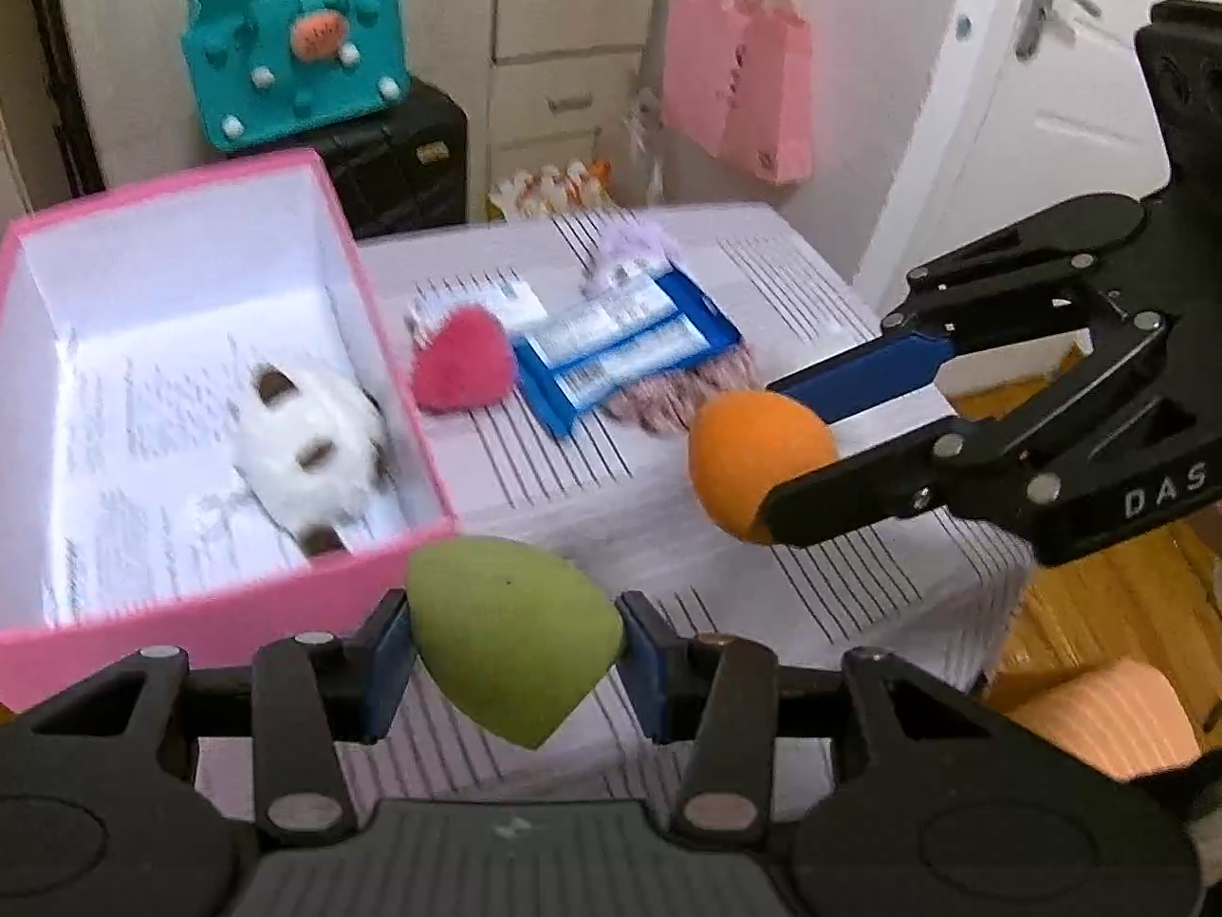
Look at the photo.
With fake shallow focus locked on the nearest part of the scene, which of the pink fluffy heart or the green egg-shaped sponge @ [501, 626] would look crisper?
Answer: the green egg-shaped sponge
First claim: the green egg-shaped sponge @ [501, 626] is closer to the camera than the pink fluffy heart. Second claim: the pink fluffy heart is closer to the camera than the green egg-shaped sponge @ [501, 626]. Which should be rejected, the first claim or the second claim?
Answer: the second claim
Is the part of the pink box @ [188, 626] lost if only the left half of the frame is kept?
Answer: no
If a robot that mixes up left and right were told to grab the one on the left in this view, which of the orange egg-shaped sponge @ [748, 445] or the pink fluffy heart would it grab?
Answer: the orange egg-shaped sponge
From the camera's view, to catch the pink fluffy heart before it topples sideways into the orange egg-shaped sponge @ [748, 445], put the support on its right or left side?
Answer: right
